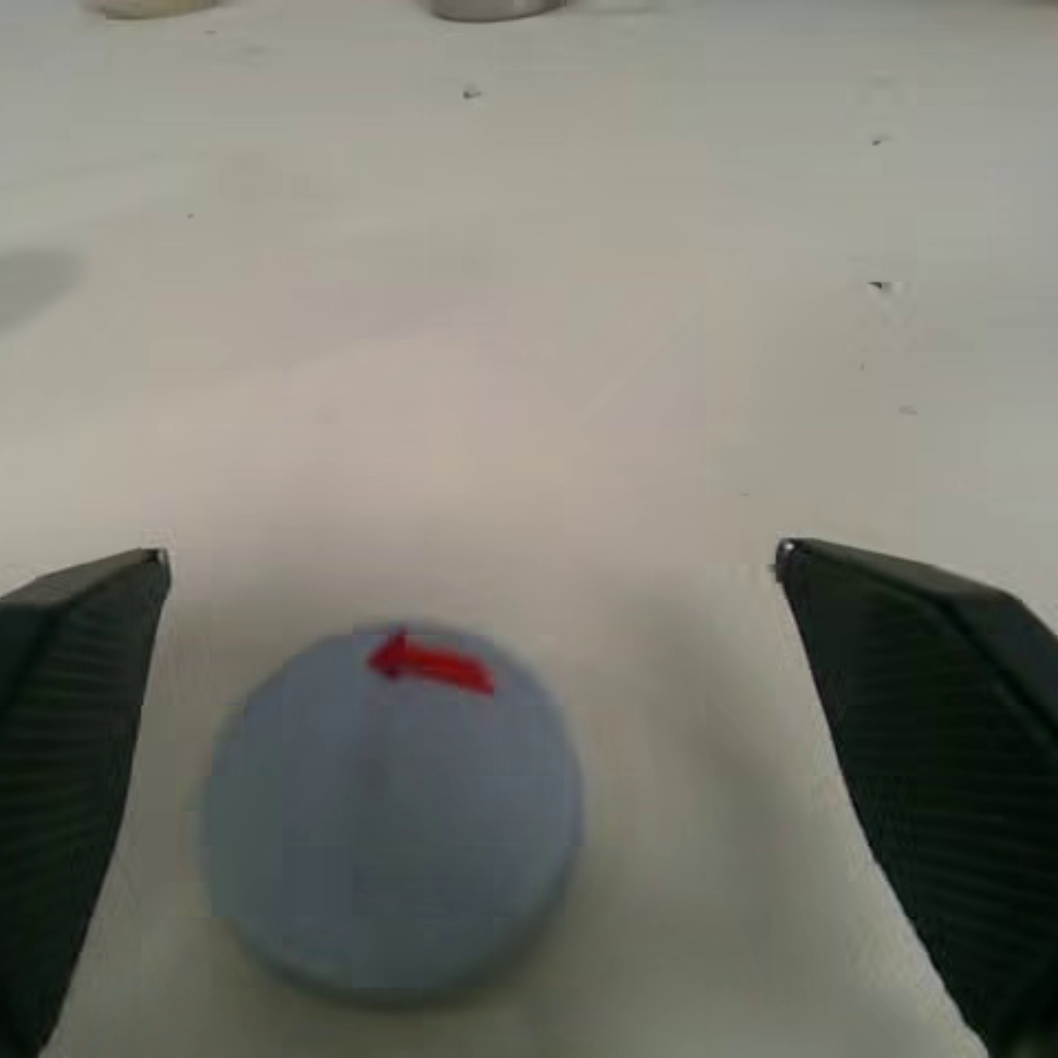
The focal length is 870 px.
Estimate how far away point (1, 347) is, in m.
0.221
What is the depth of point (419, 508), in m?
0.160
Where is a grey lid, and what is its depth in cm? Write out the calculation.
Position in the image: (391, 812)
Edge pixels: (201, 814), (583, 814)
Apparent size = 583 - 201 = 382 px
Real size ≈ 4.5 cm
Distance = focal length · real size / apparent size = 870 · 4.5 / 382 = 10.2 cm
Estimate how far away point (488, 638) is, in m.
0.127
